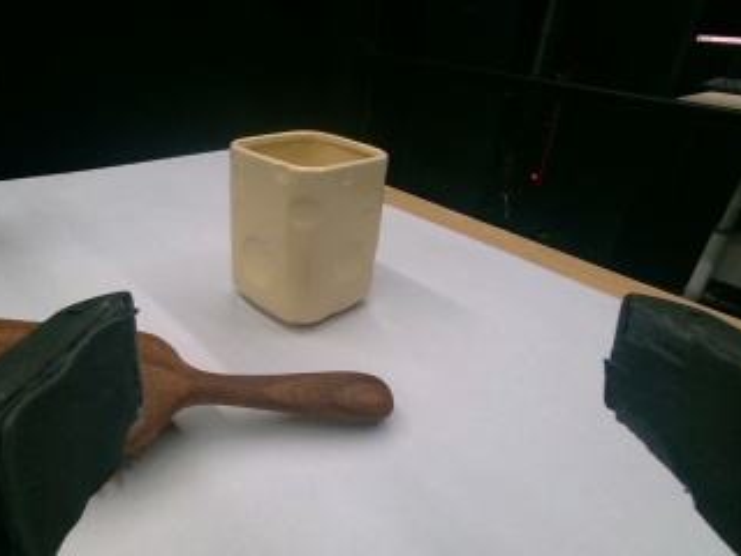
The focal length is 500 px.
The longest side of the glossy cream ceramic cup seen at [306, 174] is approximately 13.7 centimetres.
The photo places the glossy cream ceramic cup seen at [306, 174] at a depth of 27.7 centimetres.
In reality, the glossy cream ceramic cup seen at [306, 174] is 9.5 centimetres wide.
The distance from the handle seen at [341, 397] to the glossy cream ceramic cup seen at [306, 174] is 12.1 centimetres.
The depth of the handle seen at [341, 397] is 24.1 centimetres.
